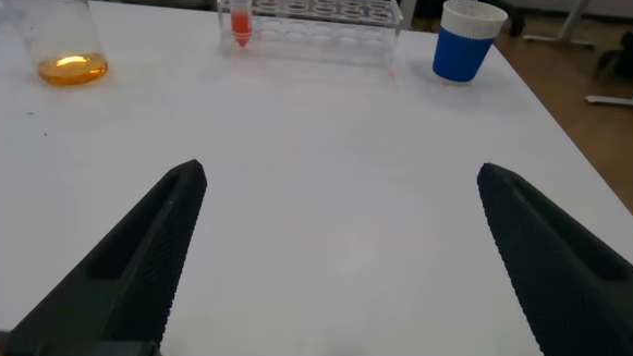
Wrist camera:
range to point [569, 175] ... 36.3 centimetres.
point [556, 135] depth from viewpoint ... 41.6 centimetres.
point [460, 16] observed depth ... 43.1 centimetres.
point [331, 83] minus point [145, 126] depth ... 10.0 centimetres.
